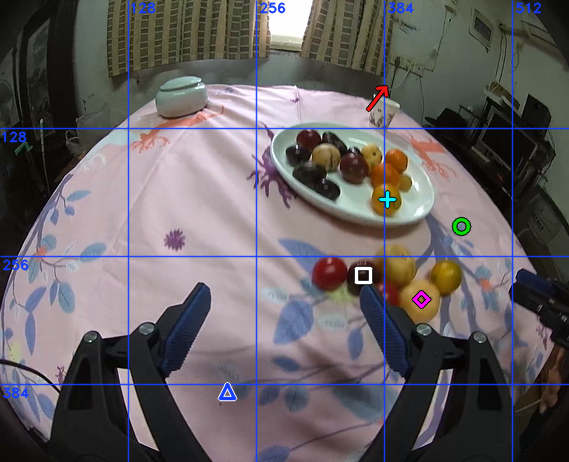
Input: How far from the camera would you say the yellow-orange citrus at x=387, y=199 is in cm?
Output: around 23.6 centimeters
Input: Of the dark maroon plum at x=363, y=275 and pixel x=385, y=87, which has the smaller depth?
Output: the dark maroon plum at x=363, y=275
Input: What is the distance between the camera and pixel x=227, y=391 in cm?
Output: around 12.2 centimeters
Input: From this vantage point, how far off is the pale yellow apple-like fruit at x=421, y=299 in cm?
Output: around 15.8 centimeters
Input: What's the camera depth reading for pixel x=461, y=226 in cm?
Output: around 27.2 centimeters
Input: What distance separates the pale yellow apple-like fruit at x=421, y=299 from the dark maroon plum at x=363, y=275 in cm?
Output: around 6.1 centimeters
